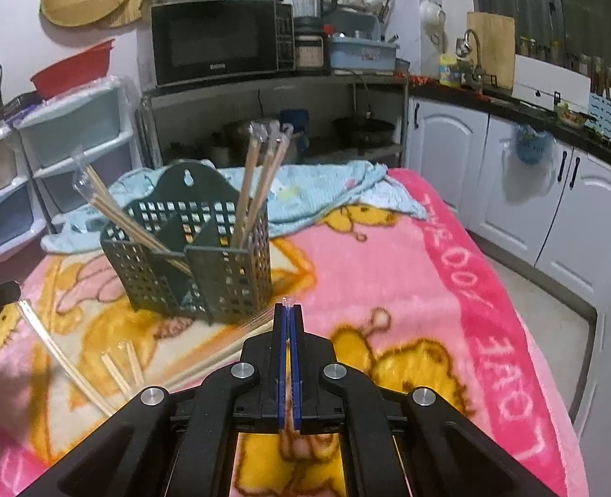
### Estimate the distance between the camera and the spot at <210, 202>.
roughly 0.291 meters

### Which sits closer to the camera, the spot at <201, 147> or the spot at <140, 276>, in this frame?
the spot at <140, 276>

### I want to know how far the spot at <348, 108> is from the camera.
roughly 1.472 meters

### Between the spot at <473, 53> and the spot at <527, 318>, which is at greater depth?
the spot at <473, 53>

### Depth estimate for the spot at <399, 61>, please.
roughly 1.159 meters

